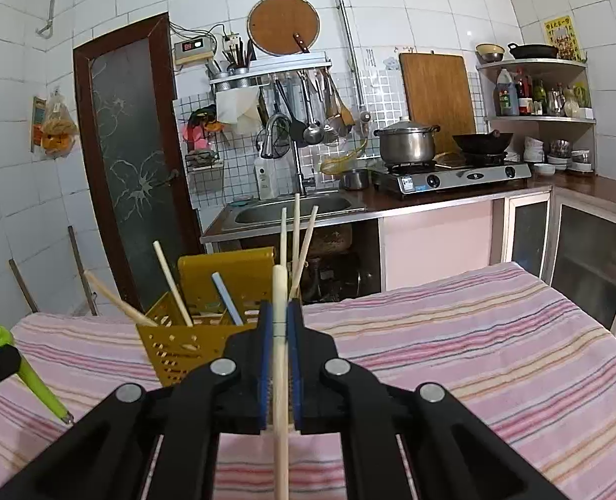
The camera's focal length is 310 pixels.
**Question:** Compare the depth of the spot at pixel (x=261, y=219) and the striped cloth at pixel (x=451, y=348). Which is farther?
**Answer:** the spot at pixel (x=261, y=219)

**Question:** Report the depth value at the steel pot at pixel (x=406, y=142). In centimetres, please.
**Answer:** 112.8cm

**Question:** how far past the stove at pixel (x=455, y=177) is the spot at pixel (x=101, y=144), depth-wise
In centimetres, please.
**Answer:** 28.3cm

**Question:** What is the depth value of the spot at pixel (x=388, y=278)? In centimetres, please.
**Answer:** 114.1cm

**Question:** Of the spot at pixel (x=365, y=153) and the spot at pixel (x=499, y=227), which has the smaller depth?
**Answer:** the spot at pixel (x=499, y=227)

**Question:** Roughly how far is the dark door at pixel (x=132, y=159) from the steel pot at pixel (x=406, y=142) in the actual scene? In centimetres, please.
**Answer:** 139.3cm

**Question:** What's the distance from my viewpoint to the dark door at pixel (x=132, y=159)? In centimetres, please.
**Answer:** 143.0cm

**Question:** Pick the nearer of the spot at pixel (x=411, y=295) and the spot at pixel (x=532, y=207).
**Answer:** the spot at pixel (x=411, y=295)

